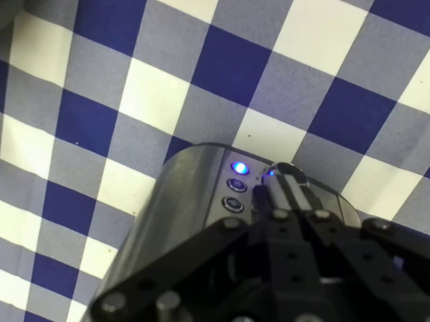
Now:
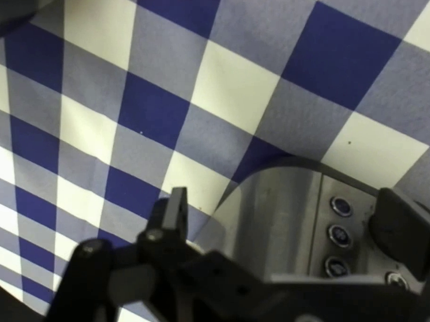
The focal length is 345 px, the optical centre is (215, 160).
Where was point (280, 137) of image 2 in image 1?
[195, 136]
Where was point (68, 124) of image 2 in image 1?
[9, 142]
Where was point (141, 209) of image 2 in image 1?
[79, 225]
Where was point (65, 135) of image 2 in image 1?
[5, 154]
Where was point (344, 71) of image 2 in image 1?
[236, 76]
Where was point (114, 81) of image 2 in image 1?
[51, 98]
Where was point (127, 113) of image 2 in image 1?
[63, 126]
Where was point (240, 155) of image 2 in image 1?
[163, 154]
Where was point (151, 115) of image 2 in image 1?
[86, 126]
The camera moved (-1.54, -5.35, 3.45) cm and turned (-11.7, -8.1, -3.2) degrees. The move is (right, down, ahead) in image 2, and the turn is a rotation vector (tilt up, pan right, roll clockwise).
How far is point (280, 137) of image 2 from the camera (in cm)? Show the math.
Same point in image 1: (195, 136)
Lens distortion: small
Corrected for the turn = (195, 136) rotated by (11.7, 8.1, 3.2) degrees = (248, 63)
Disparity in y = 63 − 137 = -74 px
Pixels from centre = 63 − 160 = -97 px
Depth = (focal length × move down − pixels from centre × move ahead) / disparity = (345 × (-5.35) − (-97) × 3.45) / (-74) = (-1845.75 − (-334.65)) / (-74) = -1511.1 / (-74) = 20.4 cm
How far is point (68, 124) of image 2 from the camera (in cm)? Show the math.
Same point in image 1: (9, 142)
Lens distortion: small
Corrected for the turn = (9, 142) rotated by (11.7, 8.1, 3.2) degrees = (68, 63)
Disparity in y = 63 − 124 = -61 px
Pixels from centre = 63 − 160 = -97 px
Depth = (focal length × move down − pixels from centre × move ahead) / disparity = (345 × (-5.35) − (-97) × 3.45) / (-61) = (-1845.75 − (-334.65)) / (-61) = -1511.1 / (-61) = 24.8 cm
